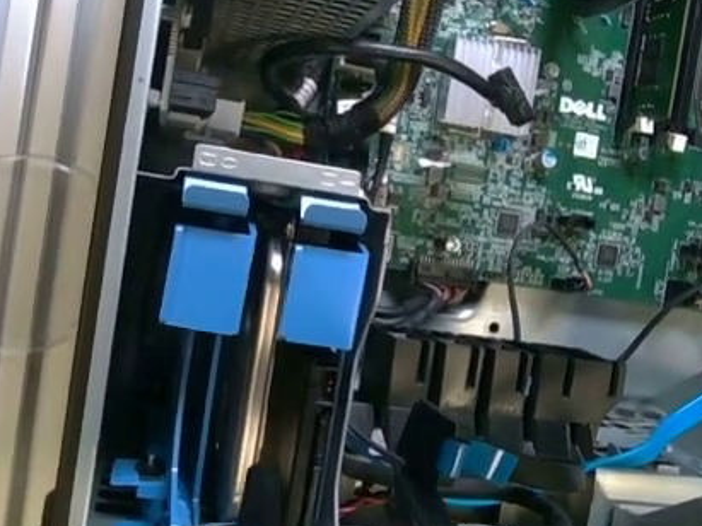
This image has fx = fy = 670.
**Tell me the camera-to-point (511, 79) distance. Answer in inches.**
11.0

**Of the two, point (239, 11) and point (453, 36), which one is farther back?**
point (453, 36)

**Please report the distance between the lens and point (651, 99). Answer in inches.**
13.3

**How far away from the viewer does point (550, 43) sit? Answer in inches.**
13.5

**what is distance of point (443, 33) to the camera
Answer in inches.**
12.9

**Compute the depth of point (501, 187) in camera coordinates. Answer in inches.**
13.6

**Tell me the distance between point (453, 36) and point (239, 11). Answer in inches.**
5.2

